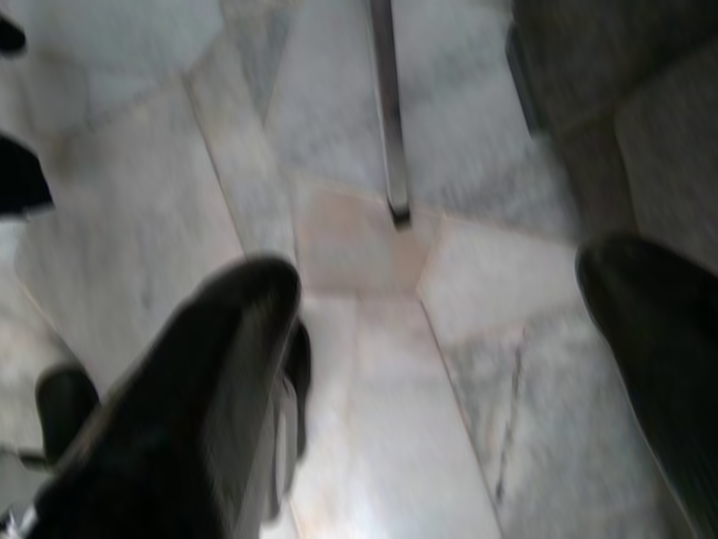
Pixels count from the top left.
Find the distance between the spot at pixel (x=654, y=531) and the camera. Approx. 67.4 cm.
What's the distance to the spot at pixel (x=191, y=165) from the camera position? Approx. 64.9 cm.
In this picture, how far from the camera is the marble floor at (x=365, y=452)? Approx. 64.8 cm.
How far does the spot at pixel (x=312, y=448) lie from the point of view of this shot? Approx. 64.6 cm.
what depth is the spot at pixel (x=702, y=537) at Approx. 7.0 cm.
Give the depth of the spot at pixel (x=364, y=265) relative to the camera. Approx. 64.9 cm.
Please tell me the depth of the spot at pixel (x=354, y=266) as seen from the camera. Approx. 64.9 cm.
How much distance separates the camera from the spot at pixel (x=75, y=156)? Approx. 64.6 cm.
